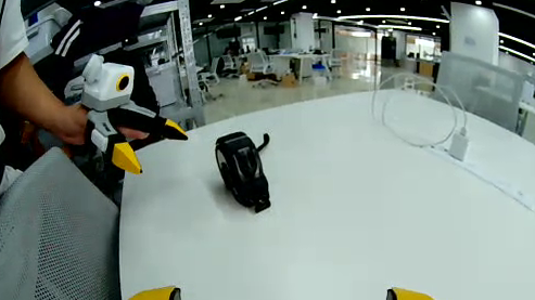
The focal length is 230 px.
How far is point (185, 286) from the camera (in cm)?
19.6
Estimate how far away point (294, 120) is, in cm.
56.5
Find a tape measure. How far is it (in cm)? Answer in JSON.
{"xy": [241, 168], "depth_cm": 28.8}
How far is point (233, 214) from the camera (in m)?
0.291
